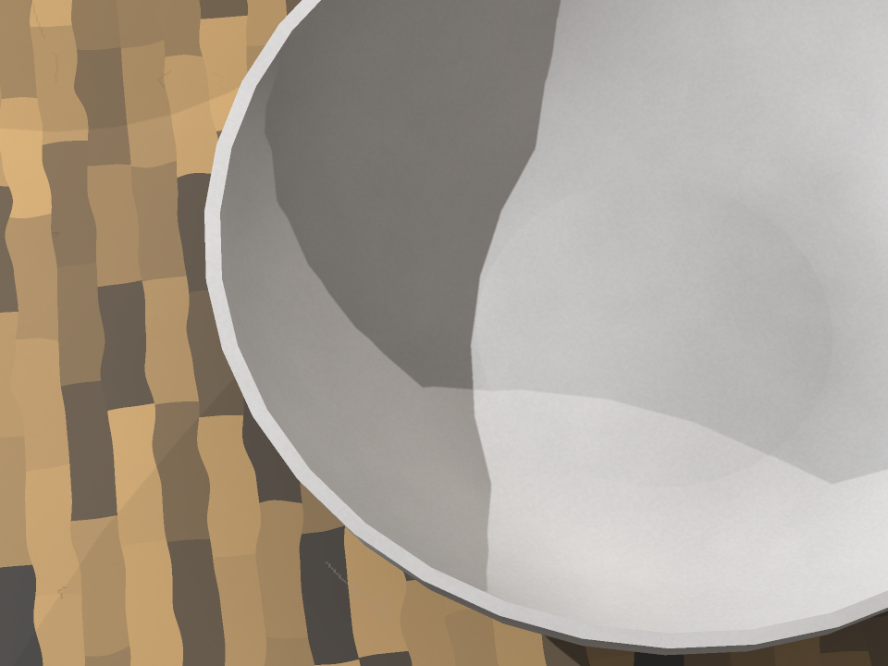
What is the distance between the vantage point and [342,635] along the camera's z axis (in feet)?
2.163

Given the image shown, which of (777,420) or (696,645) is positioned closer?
(696,645)

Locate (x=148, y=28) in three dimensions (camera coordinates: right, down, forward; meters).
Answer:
(-0.062, -0.064, 0.730)

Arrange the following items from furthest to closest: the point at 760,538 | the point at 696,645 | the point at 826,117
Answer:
1. the point at 826,117
2. the point at 760,538
3. the point at 696,645

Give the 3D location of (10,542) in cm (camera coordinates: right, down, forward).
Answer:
(-8.4, 4.0, 66.8)

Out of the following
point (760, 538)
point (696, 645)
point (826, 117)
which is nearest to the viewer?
point (696, 645)

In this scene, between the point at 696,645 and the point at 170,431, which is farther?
the point at 170,431

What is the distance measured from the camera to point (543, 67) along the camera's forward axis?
28.01 inches

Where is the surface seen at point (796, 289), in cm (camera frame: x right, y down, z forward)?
(7.1, -0.9, 69.5)

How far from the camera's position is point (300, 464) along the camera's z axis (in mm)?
629

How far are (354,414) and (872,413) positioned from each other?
0.102 metres

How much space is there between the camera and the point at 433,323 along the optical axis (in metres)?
0.689

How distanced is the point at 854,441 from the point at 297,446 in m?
0.113

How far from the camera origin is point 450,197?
703 millimetres

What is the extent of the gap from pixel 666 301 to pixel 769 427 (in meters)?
0.035

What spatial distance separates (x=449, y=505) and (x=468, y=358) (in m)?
0.037

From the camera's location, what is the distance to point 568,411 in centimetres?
68.0

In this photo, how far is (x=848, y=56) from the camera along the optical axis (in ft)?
2.318

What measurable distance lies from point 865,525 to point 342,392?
0.104 m

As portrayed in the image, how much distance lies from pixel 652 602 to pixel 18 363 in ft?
0.452

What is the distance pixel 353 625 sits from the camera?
0.660m

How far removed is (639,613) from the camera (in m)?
0.642
